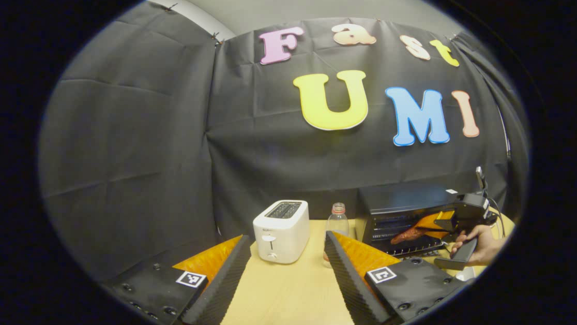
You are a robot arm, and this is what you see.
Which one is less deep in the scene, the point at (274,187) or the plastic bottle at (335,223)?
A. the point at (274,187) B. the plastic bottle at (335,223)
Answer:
B
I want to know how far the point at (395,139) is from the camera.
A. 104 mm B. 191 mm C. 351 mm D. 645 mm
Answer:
D
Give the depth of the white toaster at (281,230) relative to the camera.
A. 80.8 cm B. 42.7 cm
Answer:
B
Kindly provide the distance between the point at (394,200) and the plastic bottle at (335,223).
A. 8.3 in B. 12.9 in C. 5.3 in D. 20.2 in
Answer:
A
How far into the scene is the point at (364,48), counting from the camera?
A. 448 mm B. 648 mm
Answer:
B
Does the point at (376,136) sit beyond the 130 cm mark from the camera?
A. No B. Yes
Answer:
A
